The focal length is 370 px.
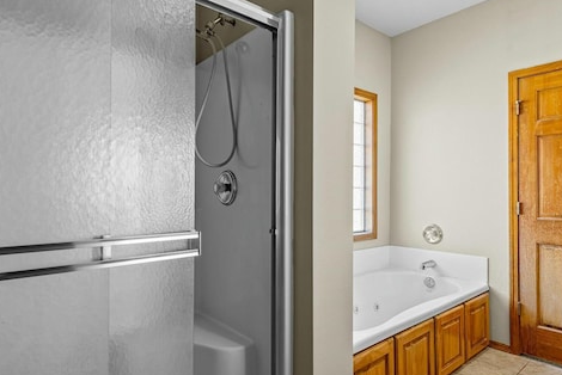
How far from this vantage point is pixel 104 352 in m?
0.99

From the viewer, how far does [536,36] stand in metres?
2.57

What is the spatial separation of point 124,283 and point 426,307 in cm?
183

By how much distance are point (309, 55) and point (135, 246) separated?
2.87 ft

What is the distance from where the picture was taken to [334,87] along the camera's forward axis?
139 centimetres

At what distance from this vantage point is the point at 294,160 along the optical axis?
137 cm

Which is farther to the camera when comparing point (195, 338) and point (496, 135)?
point (496, 135)

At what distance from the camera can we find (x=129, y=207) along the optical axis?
1.03m

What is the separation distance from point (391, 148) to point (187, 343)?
2809 mm

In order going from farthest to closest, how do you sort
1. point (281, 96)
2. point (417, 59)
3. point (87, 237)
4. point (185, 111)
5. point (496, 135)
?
point (417, 59) → point (496, 135) → point (281, 96) → point (185, 111) → point (87, 237)

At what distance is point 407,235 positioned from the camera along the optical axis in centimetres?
332

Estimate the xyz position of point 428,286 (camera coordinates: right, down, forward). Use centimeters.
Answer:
(121, 81, 298)

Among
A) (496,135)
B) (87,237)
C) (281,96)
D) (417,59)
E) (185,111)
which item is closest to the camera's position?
(87,237)

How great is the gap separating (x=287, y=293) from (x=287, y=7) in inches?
43.0

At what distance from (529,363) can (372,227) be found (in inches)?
58.2

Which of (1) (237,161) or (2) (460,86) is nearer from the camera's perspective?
(1) (237,161)

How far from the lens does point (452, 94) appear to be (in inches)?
120

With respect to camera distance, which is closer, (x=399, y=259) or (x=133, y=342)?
(x=133, y=342)

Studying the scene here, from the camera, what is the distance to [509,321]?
105 inches

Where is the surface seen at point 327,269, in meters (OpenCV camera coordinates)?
(0.17, 0.31, 1.36)

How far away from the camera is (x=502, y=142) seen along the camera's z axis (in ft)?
8.98

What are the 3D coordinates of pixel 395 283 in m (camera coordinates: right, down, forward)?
(0.99, 0.83, 3.13)

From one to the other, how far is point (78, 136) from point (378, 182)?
2789 mm
